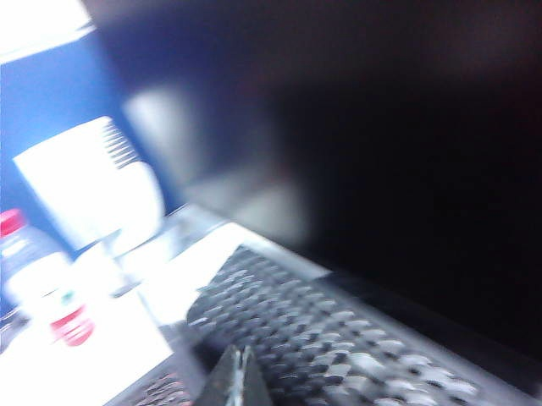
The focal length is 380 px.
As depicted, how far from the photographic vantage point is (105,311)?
618 mm

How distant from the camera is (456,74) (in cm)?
16.0

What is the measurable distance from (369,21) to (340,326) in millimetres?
312

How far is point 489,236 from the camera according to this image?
0.20 m

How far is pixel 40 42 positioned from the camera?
0.74 metres

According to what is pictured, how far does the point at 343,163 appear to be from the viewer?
0.25 metres

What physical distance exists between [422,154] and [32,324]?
0.70 m

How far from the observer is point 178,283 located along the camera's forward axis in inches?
24.92

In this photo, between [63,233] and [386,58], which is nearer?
[386,58]

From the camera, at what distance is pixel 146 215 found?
68.9 cm

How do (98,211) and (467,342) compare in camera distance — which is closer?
(467,342)

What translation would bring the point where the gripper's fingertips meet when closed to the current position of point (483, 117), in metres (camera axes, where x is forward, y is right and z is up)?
(0.067, 0.096, 0.073)

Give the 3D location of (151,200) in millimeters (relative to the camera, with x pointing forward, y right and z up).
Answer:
(689, -223, 3)

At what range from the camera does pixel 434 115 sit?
0.587ft

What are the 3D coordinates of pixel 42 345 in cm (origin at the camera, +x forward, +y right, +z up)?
(59.7, -36.0, -22.2)

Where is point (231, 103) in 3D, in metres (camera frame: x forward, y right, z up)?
(0.311, -0.036, 0.079)

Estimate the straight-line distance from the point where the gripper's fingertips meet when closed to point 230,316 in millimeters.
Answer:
413

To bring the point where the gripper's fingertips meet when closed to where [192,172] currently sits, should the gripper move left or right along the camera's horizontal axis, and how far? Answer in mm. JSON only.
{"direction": "left", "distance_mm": 95}

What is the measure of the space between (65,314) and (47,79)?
19.45 inches

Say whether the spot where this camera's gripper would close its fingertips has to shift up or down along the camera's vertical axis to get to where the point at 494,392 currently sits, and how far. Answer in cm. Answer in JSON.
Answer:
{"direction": "down", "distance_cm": 11.1}

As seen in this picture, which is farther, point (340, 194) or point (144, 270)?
point (144, 270)

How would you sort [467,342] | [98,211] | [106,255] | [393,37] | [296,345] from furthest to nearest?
[106,255], [98,211], [296,345], [467,342], [393,37]

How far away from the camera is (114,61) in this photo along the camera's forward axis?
44.7cm

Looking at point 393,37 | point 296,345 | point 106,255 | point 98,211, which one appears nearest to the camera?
point 393,37

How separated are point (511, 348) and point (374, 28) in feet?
0.67

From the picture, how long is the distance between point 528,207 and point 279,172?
18.6 centimetres

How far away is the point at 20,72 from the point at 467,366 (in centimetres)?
84.5
